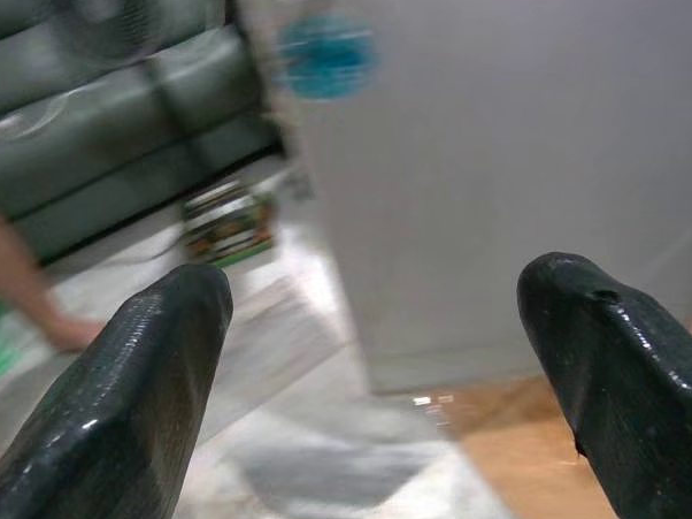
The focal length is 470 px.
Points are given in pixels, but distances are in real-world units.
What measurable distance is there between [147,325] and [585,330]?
0.225ft

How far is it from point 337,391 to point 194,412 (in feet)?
2.96

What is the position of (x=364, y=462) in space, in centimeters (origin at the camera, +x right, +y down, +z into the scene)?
(3.4, 36.1, 84.2)

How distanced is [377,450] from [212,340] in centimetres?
83.5

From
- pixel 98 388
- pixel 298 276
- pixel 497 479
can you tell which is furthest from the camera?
pixel 298 276

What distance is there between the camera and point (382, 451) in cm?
84.9

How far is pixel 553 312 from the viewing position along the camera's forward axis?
0.09 m

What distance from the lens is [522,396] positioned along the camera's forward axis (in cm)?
86.7

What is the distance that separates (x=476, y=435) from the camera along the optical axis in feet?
2.75

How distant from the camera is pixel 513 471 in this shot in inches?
31.01

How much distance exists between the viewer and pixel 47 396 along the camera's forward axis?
61 millimetres

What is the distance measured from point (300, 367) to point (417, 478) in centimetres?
33.2

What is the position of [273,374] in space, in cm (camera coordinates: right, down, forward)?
(-15.7, 24.7, 101.6)

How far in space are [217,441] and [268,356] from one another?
0.21m

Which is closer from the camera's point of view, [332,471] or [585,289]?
[585,289]

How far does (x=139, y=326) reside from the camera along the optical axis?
0.07 metres

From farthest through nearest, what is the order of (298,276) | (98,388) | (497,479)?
(298,276) → (497,479) → (98,388)

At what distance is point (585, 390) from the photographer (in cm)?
7.7

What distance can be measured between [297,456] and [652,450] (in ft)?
2.92

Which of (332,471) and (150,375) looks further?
(332,471)

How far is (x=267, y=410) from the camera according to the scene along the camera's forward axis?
952 mm

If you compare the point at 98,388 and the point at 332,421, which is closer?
the point at 98,388

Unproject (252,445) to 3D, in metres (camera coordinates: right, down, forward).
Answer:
(-0.180, 0.357, 0.905)
